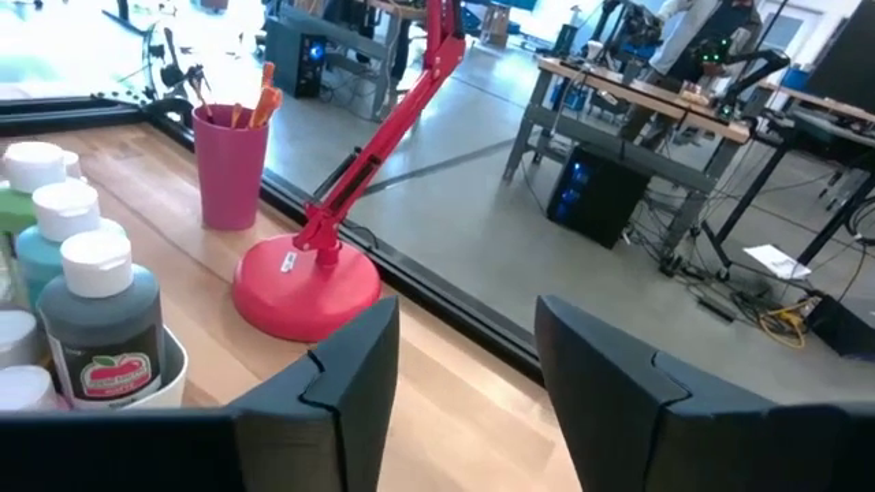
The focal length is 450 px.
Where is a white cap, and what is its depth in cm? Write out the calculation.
Pixel: (96, 252)
Opposite edges: (94, 231), (99, 297)
Apparent size = sqrt((99 - 94)^2 + (297 - 231)^2) = 66 px
Actual size: about 3.2 cm
Depth = focal length * actual size / apparent size = 450 * 3.2 / 66 = 21.8 cm
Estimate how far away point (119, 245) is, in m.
0.21
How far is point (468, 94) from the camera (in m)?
4.75
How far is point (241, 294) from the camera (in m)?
0.42
